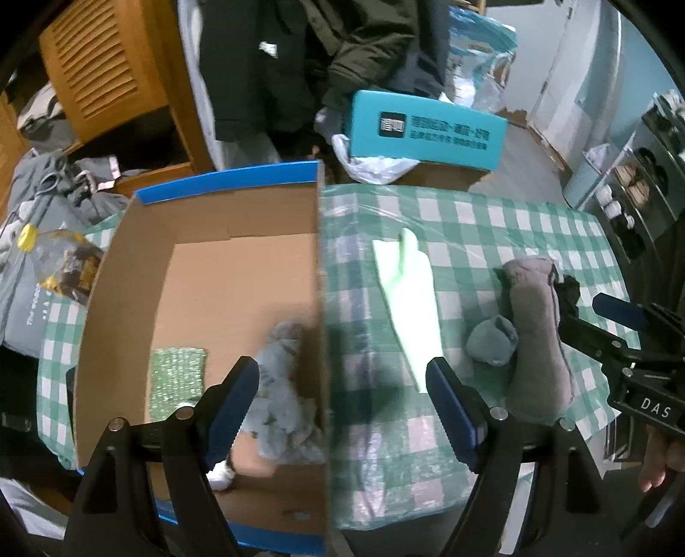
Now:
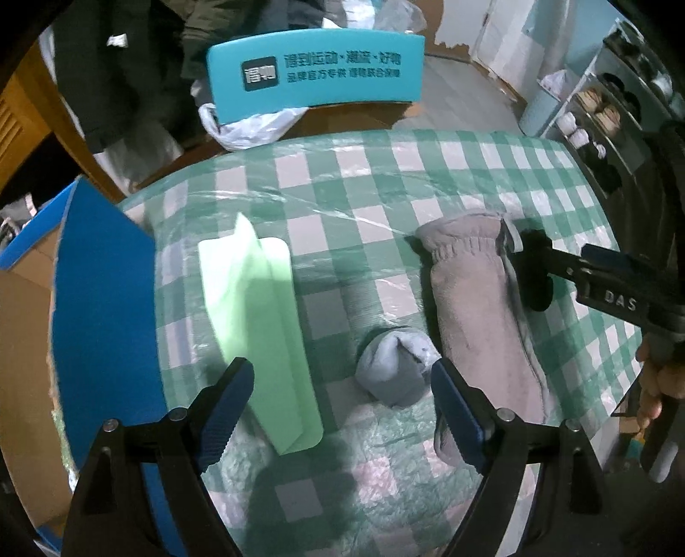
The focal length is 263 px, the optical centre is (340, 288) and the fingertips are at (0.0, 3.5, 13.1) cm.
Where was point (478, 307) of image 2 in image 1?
[538, 314]
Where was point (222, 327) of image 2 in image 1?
[392, 299]
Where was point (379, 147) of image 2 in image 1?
[480, 206]
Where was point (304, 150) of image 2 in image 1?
[436, 197]
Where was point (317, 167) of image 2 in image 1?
[444, 211]
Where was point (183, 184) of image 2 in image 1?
[350, 195]
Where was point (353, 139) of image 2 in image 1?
[466, 198]
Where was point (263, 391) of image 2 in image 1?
[417, 345]
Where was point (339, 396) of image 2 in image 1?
[455, 358]
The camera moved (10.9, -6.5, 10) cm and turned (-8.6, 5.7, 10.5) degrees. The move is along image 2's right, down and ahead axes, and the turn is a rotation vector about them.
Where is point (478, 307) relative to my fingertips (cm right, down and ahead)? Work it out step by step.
In image 1: (538, 314)
Lens distortion: too large to triangulate
Estimated depth ≈ 16.9 cm
Right of the camera ≈ 9.8 cm
Down from the camera ≈ 1.4 cm
Offset = (right, down, depth) − fingertips = (9.8, 1.4, 16.9) − (0.0, 3.5, 13.1) = (9.8, -2.1, 3.8) cm
Between the fingers? no
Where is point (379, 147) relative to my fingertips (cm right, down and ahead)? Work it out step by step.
In image 1: (480, 206)
Lens distortion: too large to triangulate
Estimated depth ≈ 24.0 cm
Right of the camera ≈ 3.9 cm
Down from the camera ≈ -14.5 cm
Offset = (right, down, depth) − fingertips = (3.9, -14.5, 24.0) − (0.0, 3.5, 13.1) = (3.9, -18.0, 10.9) cm
Between the fingers? no
